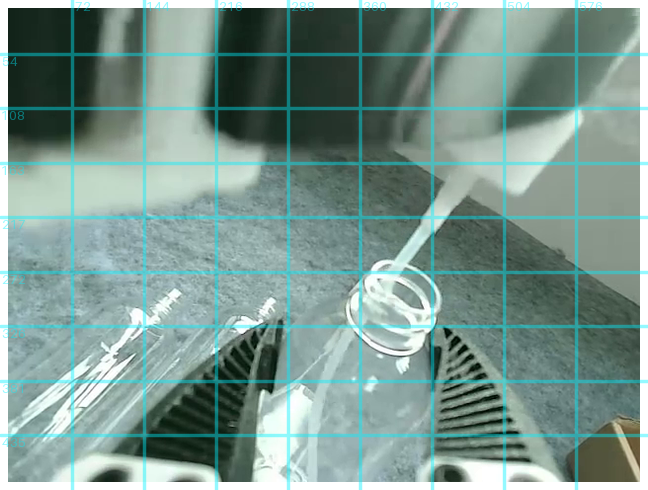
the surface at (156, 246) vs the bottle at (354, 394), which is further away the surface at (156, 246)
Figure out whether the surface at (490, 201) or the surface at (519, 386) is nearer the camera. the surface at (519, 386)
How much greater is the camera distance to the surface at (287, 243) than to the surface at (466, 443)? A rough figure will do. ~23cm
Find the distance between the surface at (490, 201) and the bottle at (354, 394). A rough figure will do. ~40cm
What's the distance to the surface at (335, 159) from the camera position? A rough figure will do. ~44cm
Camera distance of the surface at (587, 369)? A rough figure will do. ~33cm
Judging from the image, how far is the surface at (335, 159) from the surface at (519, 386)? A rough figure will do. ~26cm
